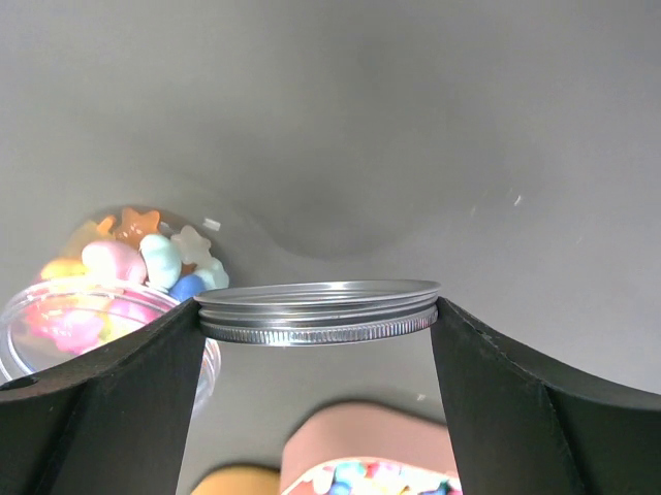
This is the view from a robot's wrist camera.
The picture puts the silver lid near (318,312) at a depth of 11 centimetres.
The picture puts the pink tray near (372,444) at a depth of 24 centimetres.
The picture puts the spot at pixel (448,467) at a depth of 26 centimetres.
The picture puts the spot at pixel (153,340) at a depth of 10 centimetres.
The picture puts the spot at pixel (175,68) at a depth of 15 centimetres.
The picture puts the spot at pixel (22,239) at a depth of 19 centimetres.
